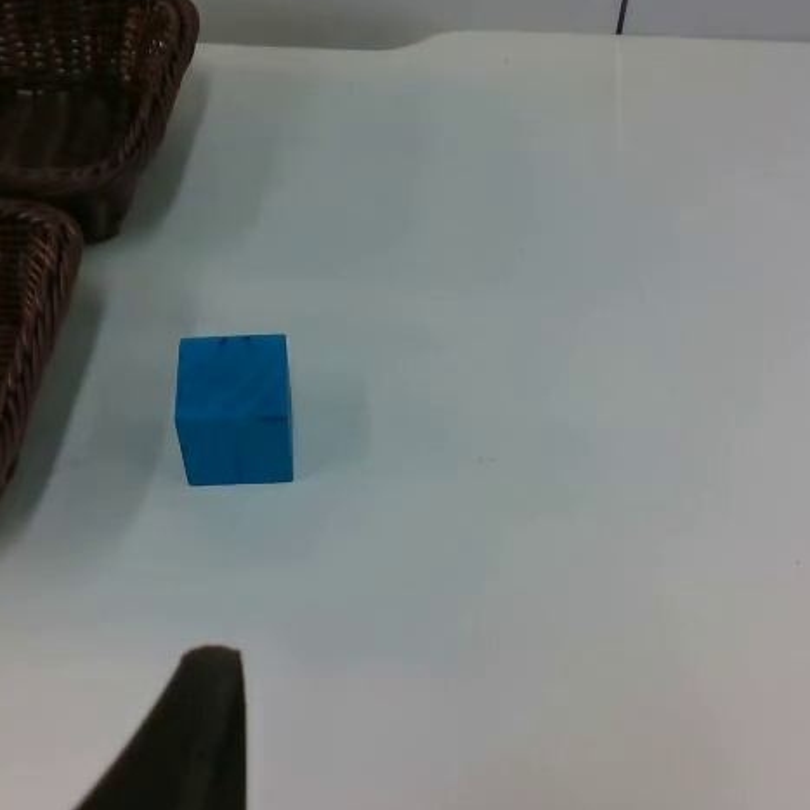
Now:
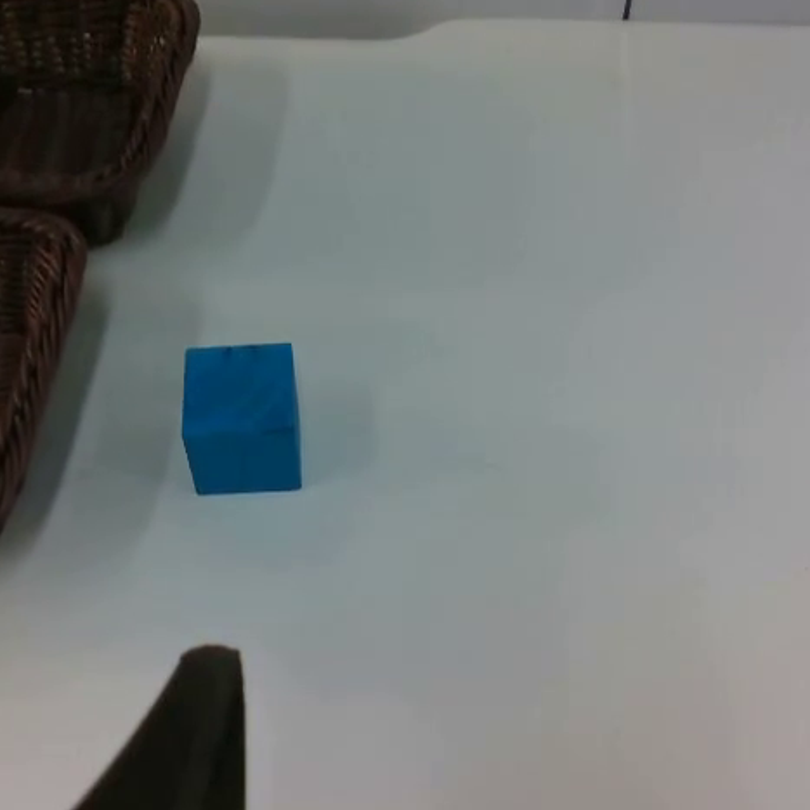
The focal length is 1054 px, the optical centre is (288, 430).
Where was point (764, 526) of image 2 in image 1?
[755, 521]
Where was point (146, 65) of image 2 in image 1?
[146, 67]
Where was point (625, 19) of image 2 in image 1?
[619, 34]
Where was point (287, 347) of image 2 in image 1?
[281, 338]
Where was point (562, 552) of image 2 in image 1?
[554, 544]
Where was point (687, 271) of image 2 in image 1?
[680, 273]
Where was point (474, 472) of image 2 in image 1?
[466, 465]
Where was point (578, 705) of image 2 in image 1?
[569, 694]
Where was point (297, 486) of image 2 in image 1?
[289, 478]
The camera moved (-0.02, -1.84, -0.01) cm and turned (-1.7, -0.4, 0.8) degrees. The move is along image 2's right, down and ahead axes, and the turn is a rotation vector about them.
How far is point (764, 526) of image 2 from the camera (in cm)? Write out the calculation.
In image 1: (755, 521)
Lens distortion: small
Without the rotation = (755, 521) rotated by (1.7, 0.4, -0.8) degrees = (764, 483)
Shift in y = 483 - 526 = -43 px
Pixels from centre = 483 - 430 = 53 px
Depth = (focal length × move down - pixels from centre × move ahead) / shift = (1054 × (-1.84) - 53 × (-0.01)) / (-43) = (-1939.36 - (-0.53)) / (-43) = -1938.83 / (-43) = 45.1 cm
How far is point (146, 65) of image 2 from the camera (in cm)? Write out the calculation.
In image 1: (146, 67)
Lens distortion: small
Without the rotation = (146, 67) rotated by (1.7, 0.4, -0.8) degrees = (147, 34)
Shift in y = 34 - 65 = -31 px
Pixels from centre = 34 - 430 = -396 px
Depth = (focal length × move down - pixels from centre × move ahead) / shift = (1054 × (-1.84) - (-396) × (-0.01)) / (-31) = (-1939.36 - 3.96) / (-31) = -1943.32 / (-31) = 62.7 cm
